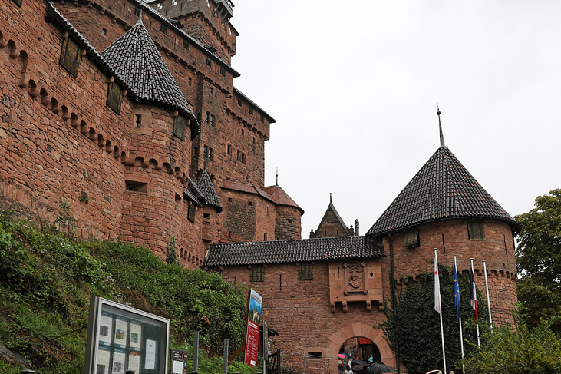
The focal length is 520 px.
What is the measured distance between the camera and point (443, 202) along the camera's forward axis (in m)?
21.8

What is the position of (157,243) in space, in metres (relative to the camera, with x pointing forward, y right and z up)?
(17.55, -4.18, -1.93)

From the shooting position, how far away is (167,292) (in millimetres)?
14409

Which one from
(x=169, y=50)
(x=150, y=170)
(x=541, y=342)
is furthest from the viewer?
(x=169, y=50)

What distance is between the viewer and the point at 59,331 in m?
7.85

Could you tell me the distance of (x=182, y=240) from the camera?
2112 cm

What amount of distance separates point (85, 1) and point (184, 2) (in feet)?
43.6

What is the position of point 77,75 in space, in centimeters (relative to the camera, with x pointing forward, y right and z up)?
(1526, -593, 325)

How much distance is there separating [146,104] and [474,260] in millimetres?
13710

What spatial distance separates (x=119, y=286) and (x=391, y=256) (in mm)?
13280

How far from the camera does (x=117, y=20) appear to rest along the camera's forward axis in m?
33.1

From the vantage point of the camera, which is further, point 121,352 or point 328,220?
point 328,220

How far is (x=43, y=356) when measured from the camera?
695 cm

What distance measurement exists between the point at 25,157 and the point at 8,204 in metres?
1.56

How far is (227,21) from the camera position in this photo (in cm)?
4728

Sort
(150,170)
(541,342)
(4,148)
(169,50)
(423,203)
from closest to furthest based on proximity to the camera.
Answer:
1. (541,342)
2. (4,148)
3. (150,170)
4. (423,203)
5. (169,50)

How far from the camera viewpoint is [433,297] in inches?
816

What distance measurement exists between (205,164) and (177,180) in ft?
59.3

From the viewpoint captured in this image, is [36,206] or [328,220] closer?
[36,206]

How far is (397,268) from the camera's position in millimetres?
22308

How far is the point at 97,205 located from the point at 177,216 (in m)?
3.78

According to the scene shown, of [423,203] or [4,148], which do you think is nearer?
[4,148]

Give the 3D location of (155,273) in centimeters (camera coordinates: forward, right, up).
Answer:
(1531, -373, -256)
